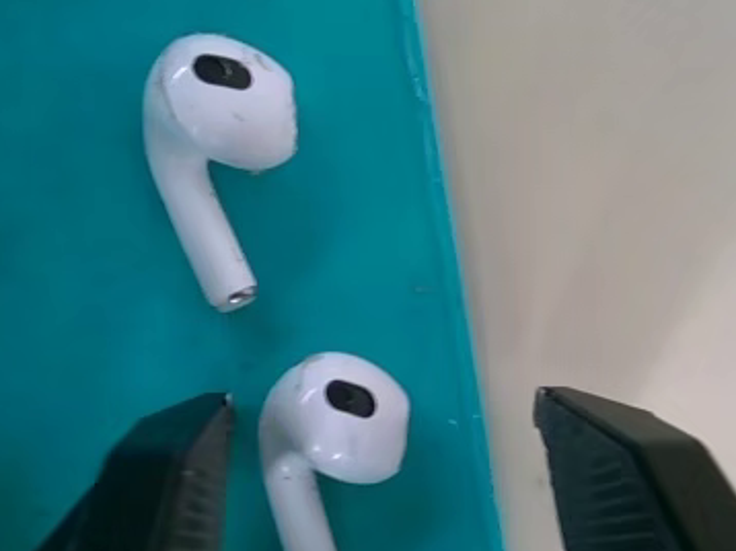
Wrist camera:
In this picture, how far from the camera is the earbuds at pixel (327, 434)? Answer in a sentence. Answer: The z-distance from the camera to the earbuds at pixel (327, 434) is 95mm.
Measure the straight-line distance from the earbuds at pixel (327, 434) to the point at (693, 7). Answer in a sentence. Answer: The actual distance between the earbuds at pixel (327, 434) and the point at (693, 7) is close to 79mm.
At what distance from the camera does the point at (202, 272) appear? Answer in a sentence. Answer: The range from the camera to the point at (202, 272) is 100mm.
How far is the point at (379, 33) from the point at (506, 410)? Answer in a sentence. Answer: The distance from the point at (379, 33) to the point at (506, 410) is 55mm.
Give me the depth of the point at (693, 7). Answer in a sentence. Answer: The image puts the point at (693, 7) at a depth of 119mm.
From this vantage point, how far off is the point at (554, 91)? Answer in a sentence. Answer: Measured from the camera, the point at (554, 91) is 117mm away.
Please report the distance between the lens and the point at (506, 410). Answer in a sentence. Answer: The z-distance from the camera to the point at (506, 410) is 114mm.
